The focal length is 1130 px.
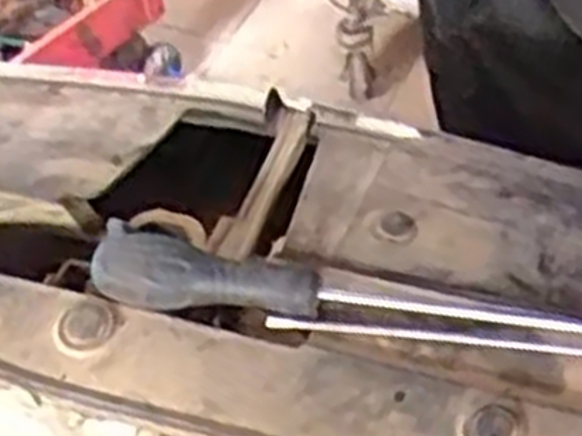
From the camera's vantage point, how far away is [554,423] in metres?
0.461

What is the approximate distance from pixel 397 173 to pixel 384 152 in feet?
0.062

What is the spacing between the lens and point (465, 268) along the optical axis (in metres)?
0.519

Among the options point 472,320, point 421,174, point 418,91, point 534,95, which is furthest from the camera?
point 418,91

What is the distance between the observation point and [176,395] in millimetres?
490

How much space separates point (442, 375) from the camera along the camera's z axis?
0.483 meters

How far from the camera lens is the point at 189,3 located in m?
2.021

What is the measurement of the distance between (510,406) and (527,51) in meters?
0.303

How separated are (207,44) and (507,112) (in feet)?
3.748

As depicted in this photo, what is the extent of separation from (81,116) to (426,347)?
0.245 metres

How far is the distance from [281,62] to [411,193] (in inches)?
51.14

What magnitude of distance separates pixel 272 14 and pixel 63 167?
1.331 m

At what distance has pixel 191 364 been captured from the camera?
0.498 meters

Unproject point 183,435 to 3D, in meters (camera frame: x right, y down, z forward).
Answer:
(-0.046, 0.093, 0.484)

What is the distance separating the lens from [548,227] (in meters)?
0.533

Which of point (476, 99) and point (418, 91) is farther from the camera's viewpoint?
point (418, 91)

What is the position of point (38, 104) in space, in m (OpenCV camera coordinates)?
(-0.139, -0.062, 0.636)

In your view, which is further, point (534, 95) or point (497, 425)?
point (534, 95)

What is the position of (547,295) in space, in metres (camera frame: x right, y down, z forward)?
(0.114, 0.034, 0.501)

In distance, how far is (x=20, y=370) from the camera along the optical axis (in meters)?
0.511

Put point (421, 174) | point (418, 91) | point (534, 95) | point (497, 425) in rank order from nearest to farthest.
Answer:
point (497, 425) < point (421, 174) < point (534, 95) < point (418, 91)

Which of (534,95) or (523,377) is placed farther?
(534,95)

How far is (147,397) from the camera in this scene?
19.39 inches
